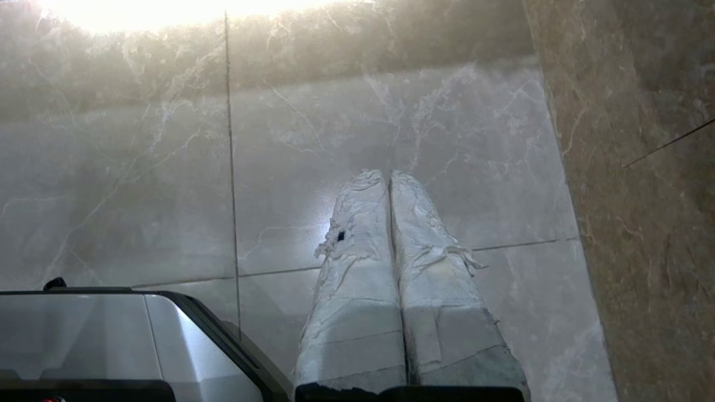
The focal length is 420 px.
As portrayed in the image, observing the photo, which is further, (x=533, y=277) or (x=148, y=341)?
(x=533, y=277)

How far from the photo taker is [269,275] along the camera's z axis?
694mm

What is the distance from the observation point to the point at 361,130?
756 mm

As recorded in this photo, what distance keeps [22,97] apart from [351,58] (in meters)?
0.617

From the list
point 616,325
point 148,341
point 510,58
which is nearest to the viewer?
point 148,341

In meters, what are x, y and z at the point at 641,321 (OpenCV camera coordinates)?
(0.390, 0.166, 0.583)

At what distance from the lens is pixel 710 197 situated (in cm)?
45.0

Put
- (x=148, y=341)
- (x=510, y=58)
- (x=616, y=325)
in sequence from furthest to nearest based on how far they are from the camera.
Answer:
(x=510, y=58) > (x=616, y=325) > (x=148, y=341)

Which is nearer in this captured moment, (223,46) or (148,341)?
(148,341)

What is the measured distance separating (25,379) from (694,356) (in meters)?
0.740

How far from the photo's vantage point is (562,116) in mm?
718

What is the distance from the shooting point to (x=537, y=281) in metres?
0.687

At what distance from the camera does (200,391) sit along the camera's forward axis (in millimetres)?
427

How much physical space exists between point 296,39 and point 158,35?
0.872 ft

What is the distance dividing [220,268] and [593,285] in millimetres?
604

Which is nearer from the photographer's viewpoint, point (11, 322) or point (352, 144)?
point (11, 322)

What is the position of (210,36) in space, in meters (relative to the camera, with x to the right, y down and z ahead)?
(-0.279, -0.312, 0.806)

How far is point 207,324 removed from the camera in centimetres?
45.7

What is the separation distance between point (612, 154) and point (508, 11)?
373 millimetres

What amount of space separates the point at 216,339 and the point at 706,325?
541 millimetres

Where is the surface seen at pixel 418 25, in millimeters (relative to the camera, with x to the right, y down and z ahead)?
(115, -331, 809)

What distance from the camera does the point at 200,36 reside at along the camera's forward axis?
0.806 metres

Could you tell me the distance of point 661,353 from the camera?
54.9 cm
